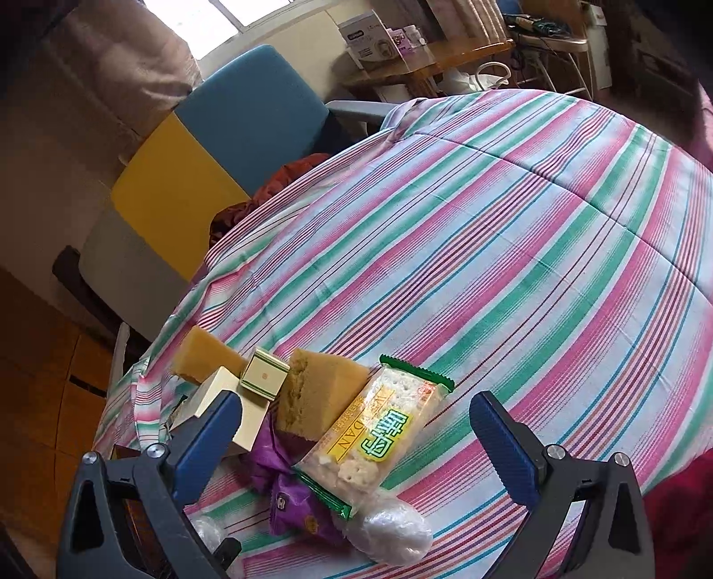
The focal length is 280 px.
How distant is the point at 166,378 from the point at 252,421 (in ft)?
0.950

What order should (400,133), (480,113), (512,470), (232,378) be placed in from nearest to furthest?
(512,470)
(232,378)
(480,113)
(400,133)

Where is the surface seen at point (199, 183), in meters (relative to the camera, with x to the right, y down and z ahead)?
(-0.495, -0.409, 0.705)

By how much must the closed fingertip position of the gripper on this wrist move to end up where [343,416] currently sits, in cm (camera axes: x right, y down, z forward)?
(-0.9, 3.4, 4.5)

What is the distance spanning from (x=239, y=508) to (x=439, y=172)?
1.411ft

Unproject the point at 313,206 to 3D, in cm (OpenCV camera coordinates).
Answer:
(-6.1, -15.5, 38.0)

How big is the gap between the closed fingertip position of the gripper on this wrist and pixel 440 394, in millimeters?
69

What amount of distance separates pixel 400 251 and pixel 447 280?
0.201ft

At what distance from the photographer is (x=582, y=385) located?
0.127 meters

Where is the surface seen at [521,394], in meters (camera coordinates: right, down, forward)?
(0.108, 0.054, 0.149)

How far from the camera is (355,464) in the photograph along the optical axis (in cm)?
14.2

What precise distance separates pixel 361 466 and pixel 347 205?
302 millimetres

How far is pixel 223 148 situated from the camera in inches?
26.43

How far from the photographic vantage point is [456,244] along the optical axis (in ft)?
0.750

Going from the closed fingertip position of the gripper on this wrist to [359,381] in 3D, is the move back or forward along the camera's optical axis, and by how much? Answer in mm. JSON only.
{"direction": "forward", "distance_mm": 68}

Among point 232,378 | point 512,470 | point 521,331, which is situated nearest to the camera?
point 512,470

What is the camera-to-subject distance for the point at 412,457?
0.540ft

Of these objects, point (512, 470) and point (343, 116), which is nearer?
point (512, 470)

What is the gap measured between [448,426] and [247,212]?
0.569m

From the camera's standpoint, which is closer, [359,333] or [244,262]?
[359,333]

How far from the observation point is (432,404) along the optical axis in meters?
0.162

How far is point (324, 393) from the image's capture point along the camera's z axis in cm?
18.4

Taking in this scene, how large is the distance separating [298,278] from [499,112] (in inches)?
15.84

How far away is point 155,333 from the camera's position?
37.23 inches

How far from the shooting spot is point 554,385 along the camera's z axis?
5.45 inches

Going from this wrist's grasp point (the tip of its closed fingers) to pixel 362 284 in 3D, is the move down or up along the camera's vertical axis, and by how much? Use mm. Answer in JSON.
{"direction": "up", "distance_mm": 62}

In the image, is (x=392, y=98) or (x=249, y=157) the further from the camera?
(x=392, y=98)
